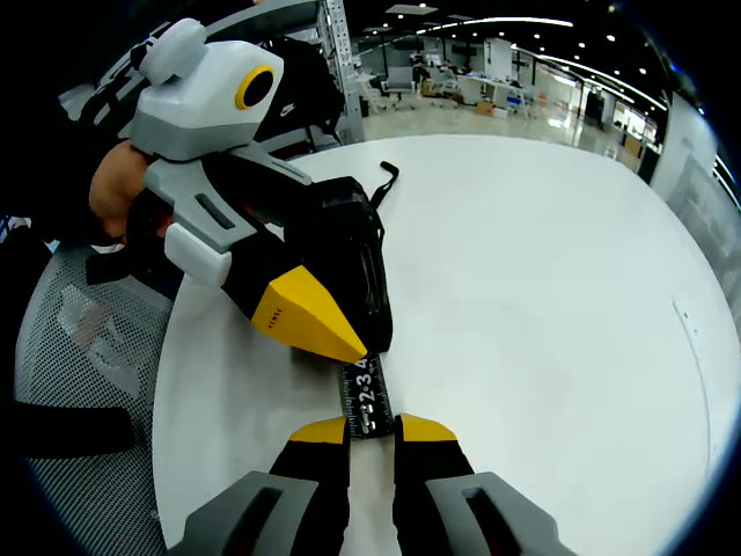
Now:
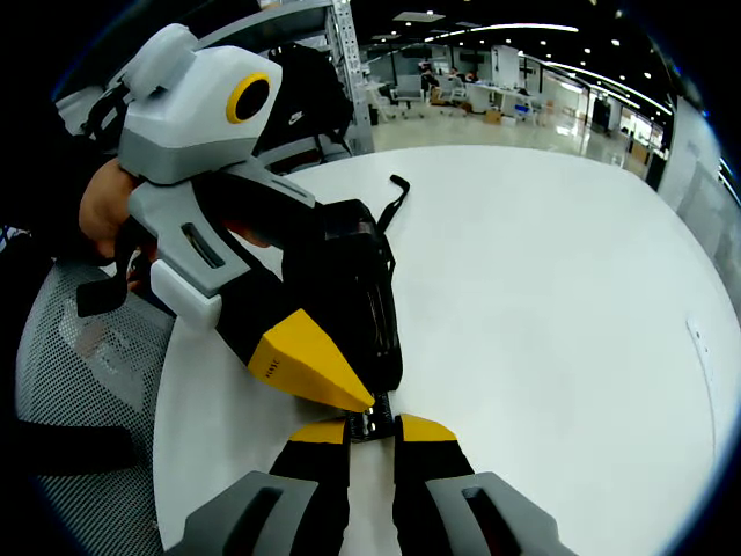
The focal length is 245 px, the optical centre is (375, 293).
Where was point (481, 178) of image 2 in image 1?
[469, 165]
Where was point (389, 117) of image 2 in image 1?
[380, 108]
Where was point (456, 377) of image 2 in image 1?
[446, 345]
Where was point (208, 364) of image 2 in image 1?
[206, 343]
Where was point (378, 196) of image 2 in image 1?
[368, 180]
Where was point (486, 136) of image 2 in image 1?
[478, 127]
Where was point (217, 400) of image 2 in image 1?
[215, 377]
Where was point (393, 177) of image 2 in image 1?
[383, 164]
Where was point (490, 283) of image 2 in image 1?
[477, 260]
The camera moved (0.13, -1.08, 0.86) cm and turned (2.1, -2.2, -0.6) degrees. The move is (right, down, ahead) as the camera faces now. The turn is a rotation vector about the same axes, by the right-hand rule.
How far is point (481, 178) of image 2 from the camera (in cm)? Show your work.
Match in image 1: (469, 165)
Lens distortion: too large to triangulate
Estimated depth ≈ 25.4 cm
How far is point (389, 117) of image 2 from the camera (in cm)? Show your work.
Match in image 1: (380, 108)
Lens distortion: too large to triangulate
Estimated depth ≈ 292.0 cm
